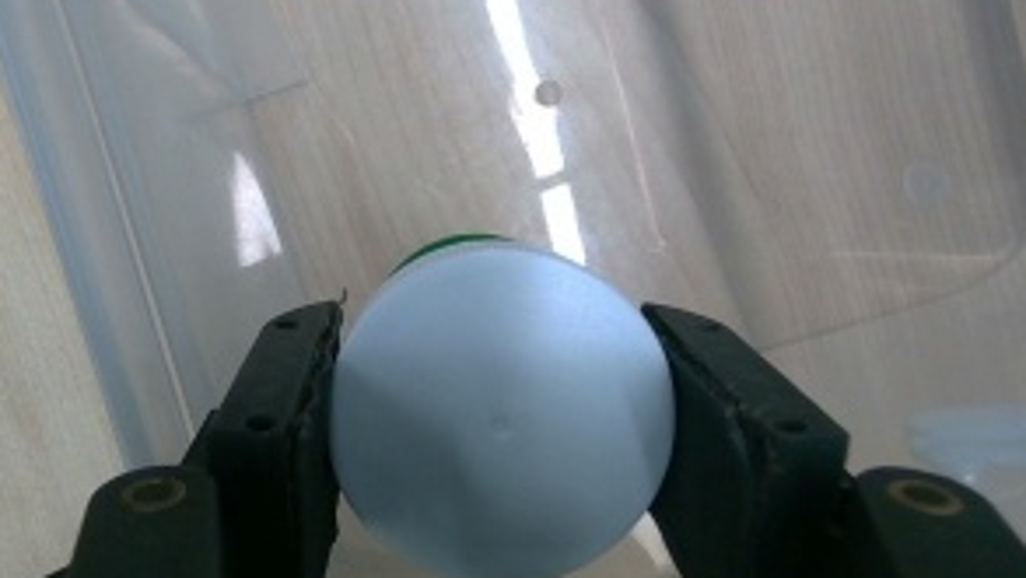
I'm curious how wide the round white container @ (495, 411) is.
That'd be about 1.6 in.
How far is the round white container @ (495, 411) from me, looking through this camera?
It's 3.3 in away.
